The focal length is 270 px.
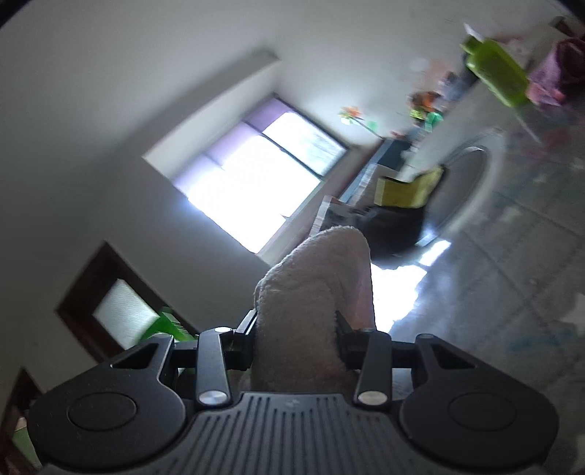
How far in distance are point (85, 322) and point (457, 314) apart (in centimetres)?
288.7

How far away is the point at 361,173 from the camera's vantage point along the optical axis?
290.9cm

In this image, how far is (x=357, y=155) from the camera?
3.375 m

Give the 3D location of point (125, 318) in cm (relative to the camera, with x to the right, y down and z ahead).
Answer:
(-157.1, 61.3, 214.4)

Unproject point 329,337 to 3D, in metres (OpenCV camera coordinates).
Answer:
(0.014, 0.033, 0.101)

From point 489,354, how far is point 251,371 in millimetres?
129

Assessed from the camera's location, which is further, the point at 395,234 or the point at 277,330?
the point at 395,234

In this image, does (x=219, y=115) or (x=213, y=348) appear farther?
(x=219, y=115)

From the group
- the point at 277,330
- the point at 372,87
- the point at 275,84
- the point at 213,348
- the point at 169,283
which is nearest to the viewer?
the point at 213,348

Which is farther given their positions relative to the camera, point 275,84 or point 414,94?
point 275,84

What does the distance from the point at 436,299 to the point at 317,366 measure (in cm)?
16.3

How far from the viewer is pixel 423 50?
172.5cm

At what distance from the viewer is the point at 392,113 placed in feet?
8.454

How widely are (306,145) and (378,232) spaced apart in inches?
128.48

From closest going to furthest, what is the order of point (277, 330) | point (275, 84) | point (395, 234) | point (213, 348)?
1. point (213, 348)
2. point (277, 330)
3. point (395, 234)
4. point (275, 84)

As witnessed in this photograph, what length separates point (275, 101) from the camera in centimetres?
344.9

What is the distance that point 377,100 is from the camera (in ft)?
8.417

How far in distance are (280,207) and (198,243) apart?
1.280 metres

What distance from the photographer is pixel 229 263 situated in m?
2.157

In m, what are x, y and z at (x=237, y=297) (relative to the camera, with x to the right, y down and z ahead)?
(-0.434, 0.355, 2.098)

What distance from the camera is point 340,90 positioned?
2.746 m

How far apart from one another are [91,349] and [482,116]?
294.4cm

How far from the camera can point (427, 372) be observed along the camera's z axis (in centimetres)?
6.3
